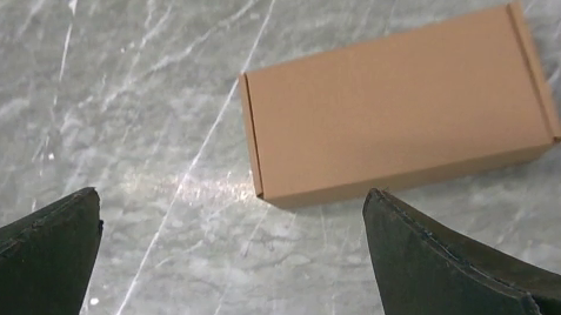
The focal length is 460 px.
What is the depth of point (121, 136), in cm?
41.6
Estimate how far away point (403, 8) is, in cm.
35.6
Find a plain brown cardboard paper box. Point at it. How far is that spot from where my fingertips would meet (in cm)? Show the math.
Where the fingertips would meet: pixel (230, 200), depth ≈ 14.9 cm
Plain brown cardboard paper box: pixel (396, 120), depth ≈ 28.0 cm
Ahead = object depth - fingertip depth = 28.0 - 14.9 = 13.1 cm
Right of the fingertips ≈ 9.6 cm
Down from the fingertips ≈ -3.2 cm
Straight-line distance = √(ahead² + right² + down²) = √(13.1² + 9.6² + (-3.2)²) = 16.6 cm
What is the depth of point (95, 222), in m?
0.15
